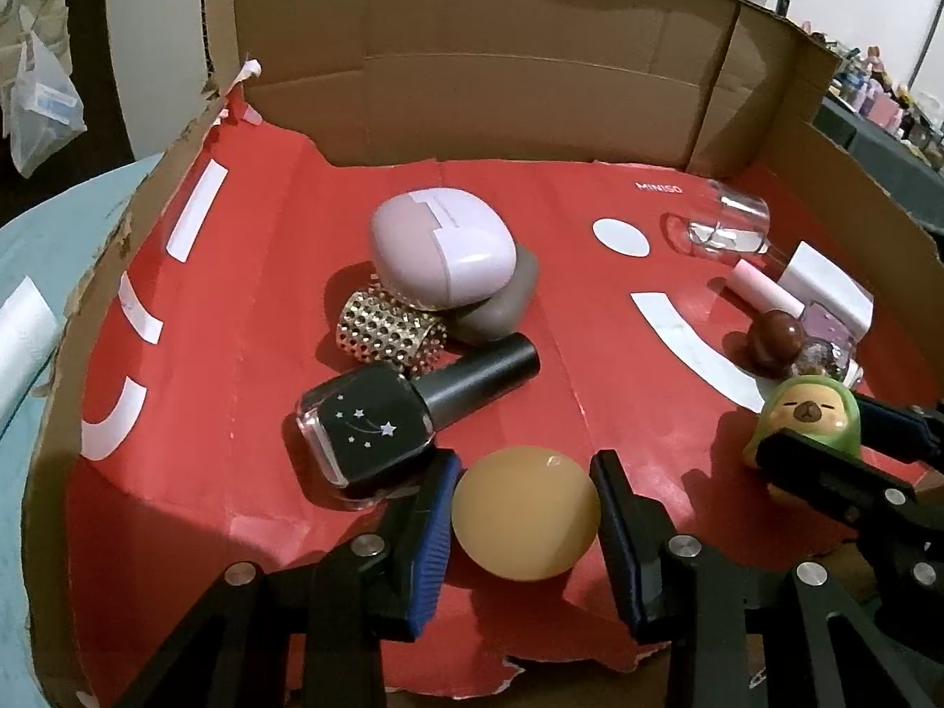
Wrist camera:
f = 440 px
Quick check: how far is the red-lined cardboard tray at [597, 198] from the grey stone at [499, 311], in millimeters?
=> roughly 127 millimeters
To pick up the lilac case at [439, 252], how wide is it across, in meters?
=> roughly 0.046 meters
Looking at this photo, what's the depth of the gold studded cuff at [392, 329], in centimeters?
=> roughly 12.9 centimeters
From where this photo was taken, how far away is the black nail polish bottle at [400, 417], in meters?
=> roughly 0.114 meters
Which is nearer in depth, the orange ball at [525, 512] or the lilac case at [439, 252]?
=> the orange ball
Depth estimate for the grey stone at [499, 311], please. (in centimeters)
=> roughly 14.6 centimeters
